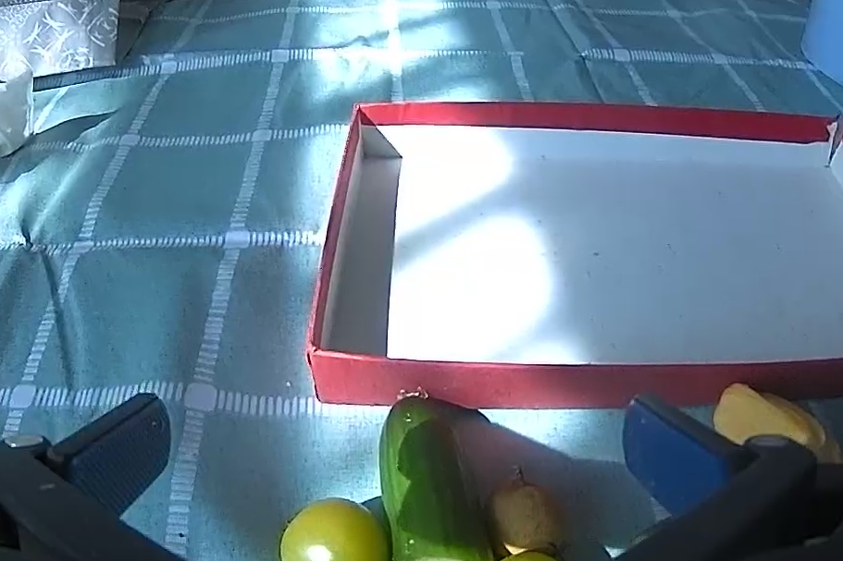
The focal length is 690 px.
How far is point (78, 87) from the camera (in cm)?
50.1
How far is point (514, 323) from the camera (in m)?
0.304
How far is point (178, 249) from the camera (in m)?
0.347
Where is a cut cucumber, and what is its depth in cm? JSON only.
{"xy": [428, 492], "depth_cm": 21.3}
